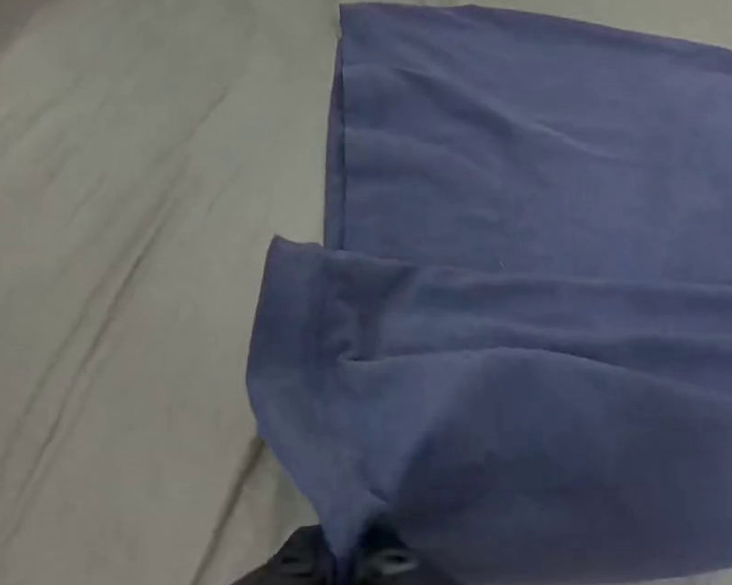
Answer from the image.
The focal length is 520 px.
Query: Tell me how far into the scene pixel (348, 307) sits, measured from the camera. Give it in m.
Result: Roughly 0.189 metres.
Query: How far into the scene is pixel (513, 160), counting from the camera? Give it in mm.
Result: The depth is 243 millimetres.
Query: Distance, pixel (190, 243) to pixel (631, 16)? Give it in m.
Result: Looks like 0.410 metres.
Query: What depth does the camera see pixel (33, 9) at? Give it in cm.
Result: 39.5 centimetres from the camera.
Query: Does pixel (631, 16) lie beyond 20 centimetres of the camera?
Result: yes
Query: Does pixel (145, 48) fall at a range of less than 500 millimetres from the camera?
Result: yes
